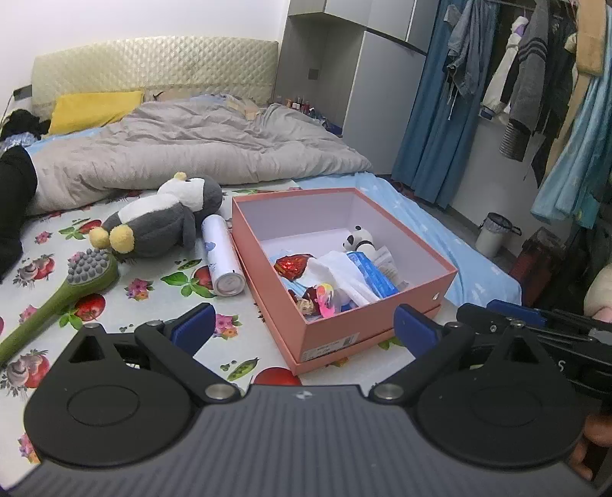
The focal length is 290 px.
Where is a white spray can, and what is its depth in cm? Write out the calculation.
Position in the image: (224, 260)
Endpoints: (205, 259), (235, 252)
Apparent span = sqrt((235 - 205)**2 + (259 - 252)**2) = 31 px
Physical span ~ 5.9 cm
Distance from the camera = focal length * physical span / apparent span = 290 * 5.9 / 31 = 55.2 cm
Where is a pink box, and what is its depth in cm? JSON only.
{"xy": [383, 329], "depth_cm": 43.6}
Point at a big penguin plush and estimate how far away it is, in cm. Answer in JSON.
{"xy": [161, 218], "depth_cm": 48.5}
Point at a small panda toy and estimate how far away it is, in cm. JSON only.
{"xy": [358, 237], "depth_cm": 62.6}
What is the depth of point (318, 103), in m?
2.237
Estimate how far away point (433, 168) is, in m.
2.247
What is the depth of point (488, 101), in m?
1.320
